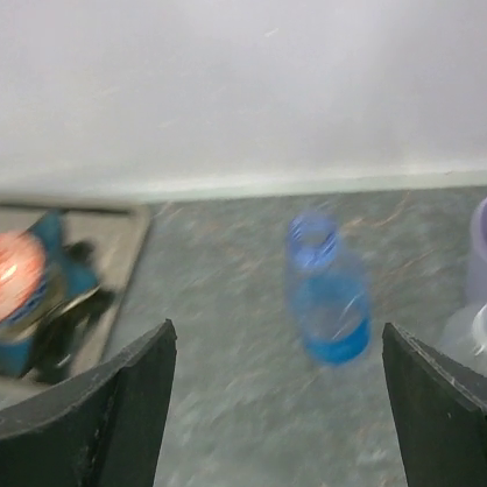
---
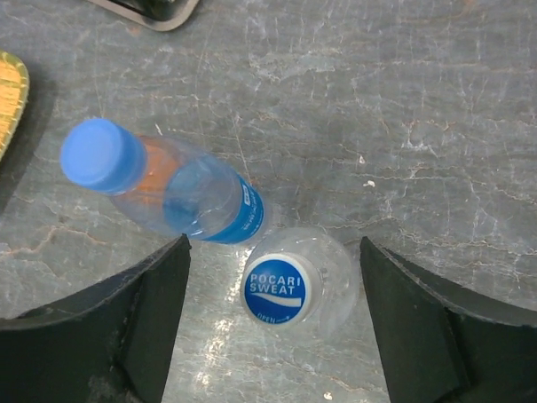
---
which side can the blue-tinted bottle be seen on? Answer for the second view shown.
Left
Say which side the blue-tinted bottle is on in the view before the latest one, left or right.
Right
